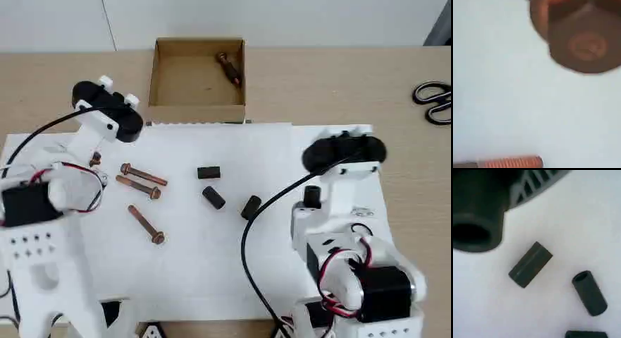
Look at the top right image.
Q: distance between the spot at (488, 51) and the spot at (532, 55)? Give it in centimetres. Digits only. 4.8
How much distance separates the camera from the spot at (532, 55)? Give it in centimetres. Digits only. 26.7
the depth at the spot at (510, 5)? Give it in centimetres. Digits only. 26.4
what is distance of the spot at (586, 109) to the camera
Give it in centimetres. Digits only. 26.2
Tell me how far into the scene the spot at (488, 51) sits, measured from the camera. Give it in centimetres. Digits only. 27.7
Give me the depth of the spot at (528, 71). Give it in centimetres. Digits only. 27.0
